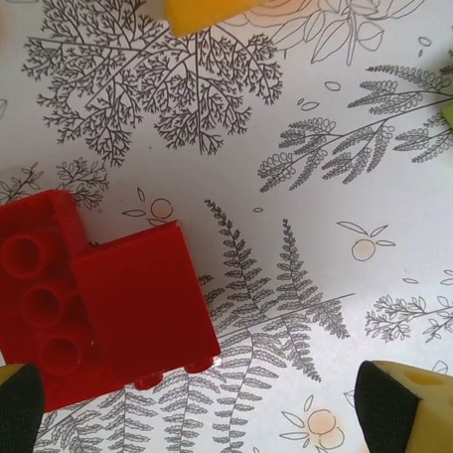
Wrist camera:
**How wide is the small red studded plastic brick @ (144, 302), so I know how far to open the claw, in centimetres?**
approx. 3.2 centimetres

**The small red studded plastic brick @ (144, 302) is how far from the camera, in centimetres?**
approx. 10.6 centimetres

